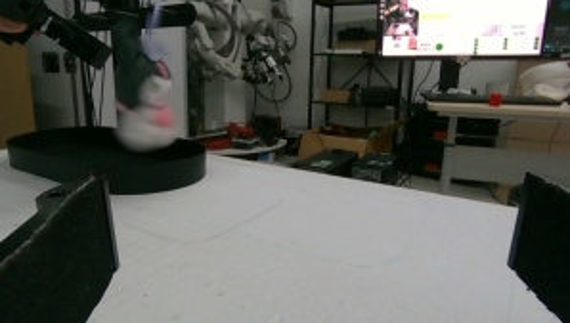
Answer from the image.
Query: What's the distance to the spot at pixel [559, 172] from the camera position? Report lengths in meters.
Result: around 1.714 meters
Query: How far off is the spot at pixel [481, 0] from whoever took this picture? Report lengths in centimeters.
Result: around 158.7 centimeters
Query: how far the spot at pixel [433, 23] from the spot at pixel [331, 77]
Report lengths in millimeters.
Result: around 1840 millimeters
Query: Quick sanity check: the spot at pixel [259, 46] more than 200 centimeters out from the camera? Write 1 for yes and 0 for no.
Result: 1
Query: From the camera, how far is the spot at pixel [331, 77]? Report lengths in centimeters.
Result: around 348.6 centimeters
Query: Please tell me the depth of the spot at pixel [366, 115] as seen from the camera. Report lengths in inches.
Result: around 129.5 inches
